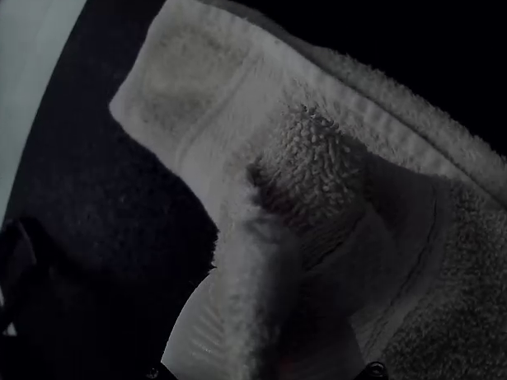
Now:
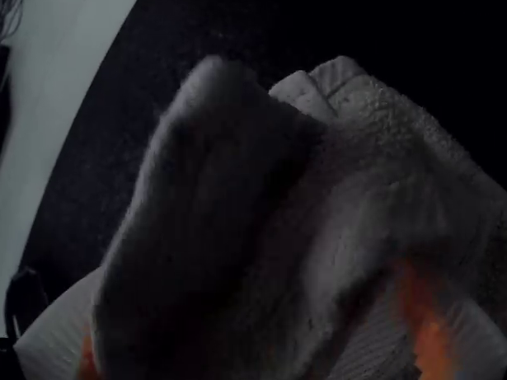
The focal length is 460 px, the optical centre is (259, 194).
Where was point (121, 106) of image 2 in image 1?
[79, 73]
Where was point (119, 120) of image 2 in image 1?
[78, 83]
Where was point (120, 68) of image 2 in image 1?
[78, 47]
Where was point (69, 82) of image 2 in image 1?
[38, 73]
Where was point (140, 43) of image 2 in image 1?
[92, 25]
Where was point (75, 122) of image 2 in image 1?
[44, 97]
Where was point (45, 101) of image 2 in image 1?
[19, 95]
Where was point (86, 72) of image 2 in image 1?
[51, 61]
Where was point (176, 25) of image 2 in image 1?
[116, 6]
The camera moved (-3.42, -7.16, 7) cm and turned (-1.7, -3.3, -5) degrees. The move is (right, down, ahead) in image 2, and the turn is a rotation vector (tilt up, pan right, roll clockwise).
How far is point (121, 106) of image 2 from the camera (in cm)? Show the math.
Match in image 1: (79, 73)
Lens distortion: too large to triangulate
Depth ≈ 30.7 cm
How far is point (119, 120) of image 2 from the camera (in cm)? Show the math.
Match in image 1: (78, 83)
Lens distortion: too large to triangulate
Depth ≈ 30.5 cm
